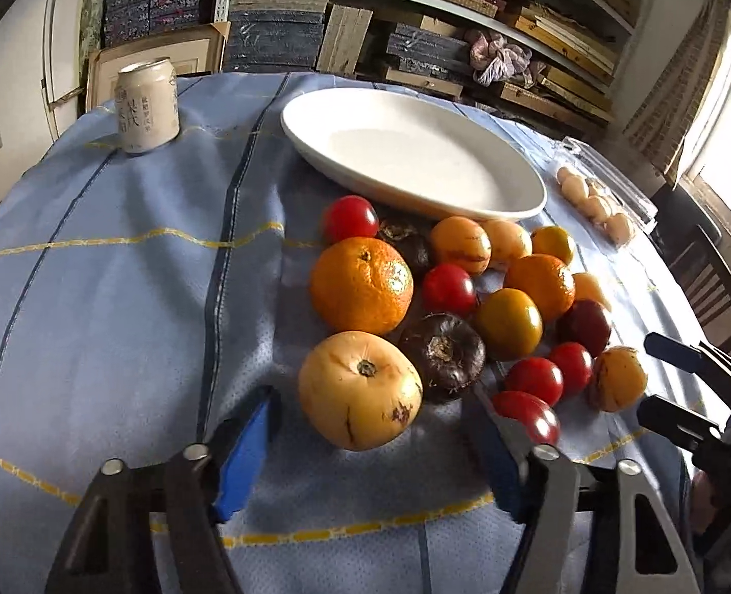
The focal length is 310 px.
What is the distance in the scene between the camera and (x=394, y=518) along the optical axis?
10.4 centimetres

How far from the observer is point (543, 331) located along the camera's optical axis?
180 millimetres

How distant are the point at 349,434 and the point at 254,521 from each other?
0.182 feet

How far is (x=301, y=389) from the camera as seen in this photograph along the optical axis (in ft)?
0.355

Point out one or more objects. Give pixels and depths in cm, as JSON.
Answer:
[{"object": "white oval dish", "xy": [412, 150], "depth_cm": 29.5}, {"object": "pale drink can", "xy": [147, 106], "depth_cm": 19.2}, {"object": "worktop", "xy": [116, 288], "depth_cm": 13.9}]

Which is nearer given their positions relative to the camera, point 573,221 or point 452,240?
point 452,240

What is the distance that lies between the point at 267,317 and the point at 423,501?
4.20 inches

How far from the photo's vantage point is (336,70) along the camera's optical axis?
107.9 cm

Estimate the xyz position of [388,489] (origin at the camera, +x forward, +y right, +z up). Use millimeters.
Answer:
(111, 9, -79)

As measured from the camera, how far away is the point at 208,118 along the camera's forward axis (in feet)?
0.932

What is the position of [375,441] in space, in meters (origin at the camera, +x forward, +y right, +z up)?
(0.098, 0.003, -0.049)

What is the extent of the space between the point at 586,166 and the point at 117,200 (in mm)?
560

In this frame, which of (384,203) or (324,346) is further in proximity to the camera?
(384,203)

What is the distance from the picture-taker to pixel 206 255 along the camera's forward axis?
166 millimetres

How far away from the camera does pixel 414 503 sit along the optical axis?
0.357ft

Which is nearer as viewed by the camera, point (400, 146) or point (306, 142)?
point (306, 142)

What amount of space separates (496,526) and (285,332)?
0.138 meters

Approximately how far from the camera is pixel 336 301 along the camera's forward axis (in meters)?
0.130
